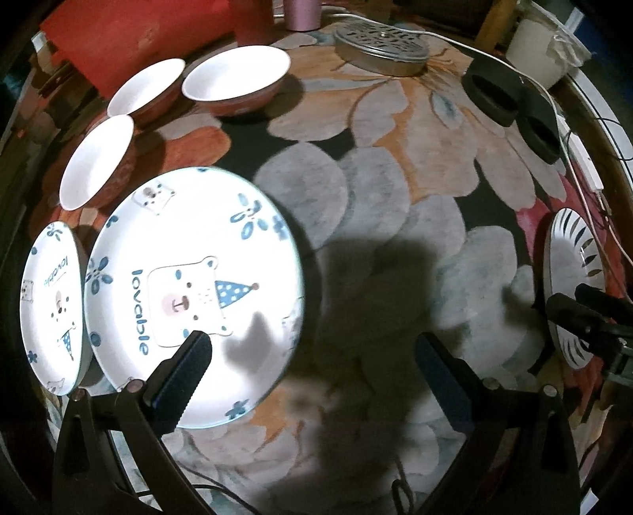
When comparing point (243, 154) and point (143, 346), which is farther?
point (243, 154)

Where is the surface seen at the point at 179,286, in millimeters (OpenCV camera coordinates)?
(-104, 17, 166)

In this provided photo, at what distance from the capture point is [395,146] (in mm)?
207

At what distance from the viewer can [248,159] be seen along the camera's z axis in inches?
7.89

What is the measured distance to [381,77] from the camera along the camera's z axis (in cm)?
23.4

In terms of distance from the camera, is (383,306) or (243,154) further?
(243,154)

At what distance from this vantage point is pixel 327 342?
6.65 inches

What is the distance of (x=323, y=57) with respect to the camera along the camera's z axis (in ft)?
0.796

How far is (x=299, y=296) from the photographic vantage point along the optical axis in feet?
0.447

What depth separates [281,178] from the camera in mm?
196

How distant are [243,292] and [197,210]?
76 millimetres

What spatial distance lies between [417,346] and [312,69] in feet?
1.035

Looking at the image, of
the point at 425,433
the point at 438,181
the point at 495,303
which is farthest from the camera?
the point at 438,181

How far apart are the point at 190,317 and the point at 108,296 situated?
0.279 feet

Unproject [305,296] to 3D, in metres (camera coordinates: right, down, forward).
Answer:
(-0.007, 0.023, 0.176)

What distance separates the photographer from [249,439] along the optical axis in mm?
150

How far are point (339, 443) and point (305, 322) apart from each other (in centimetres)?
10.2
